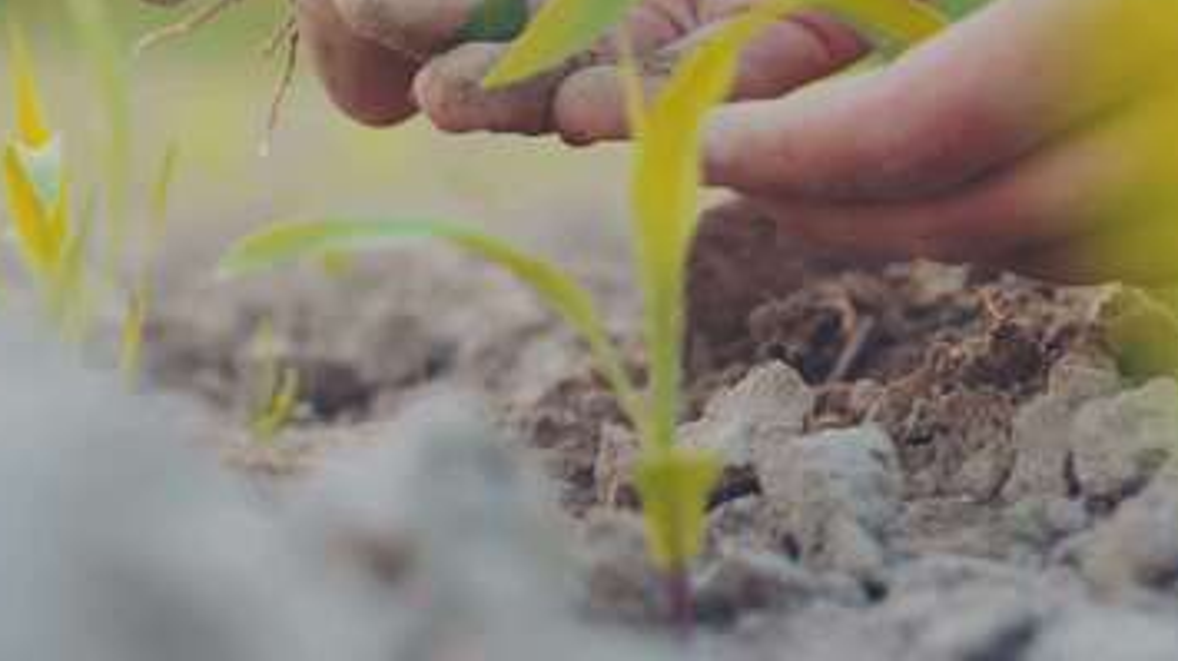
Looking at the grass blade near 678,204 and the plant root near 217,8, what sits nearer the lens is the grass blade.
Straight-line distance, the plant root near 217,8 to the grass blade near 678,204: 17.8 centimetres.
